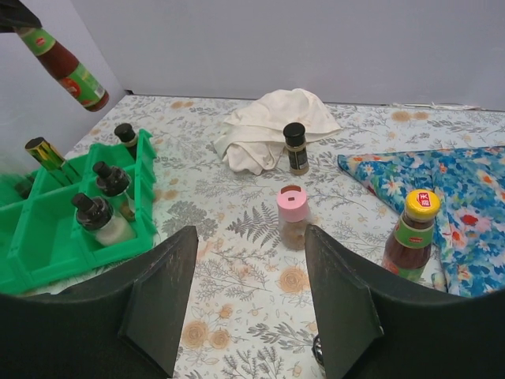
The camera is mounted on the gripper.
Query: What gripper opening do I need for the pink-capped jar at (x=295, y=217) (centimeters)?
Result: 5.1 centimeters
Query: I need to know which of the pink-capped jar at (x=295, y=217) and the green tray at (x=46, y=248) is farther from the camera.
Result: the green tray
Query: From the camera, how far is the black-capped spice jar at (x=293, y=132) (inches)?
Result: 22.2 inches
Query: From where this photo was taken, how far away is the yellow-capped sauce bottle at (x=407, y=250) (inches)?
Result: 14.3 inches
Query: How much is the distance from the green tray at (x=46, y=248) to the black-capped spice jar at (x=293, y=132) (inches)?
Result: 21.5 inches
